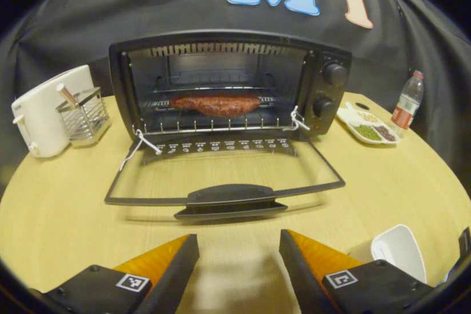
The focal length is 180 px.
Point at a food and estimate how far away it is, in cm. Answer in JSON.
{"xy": [216, 104], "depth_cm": 23.6}
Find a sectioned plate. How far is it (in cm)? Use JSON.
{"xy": [369, 130], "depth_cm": 34.4}
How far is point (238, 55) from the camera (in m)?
0.408
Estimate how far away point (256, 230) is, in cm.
18.8
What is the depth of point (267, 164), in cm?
26.8
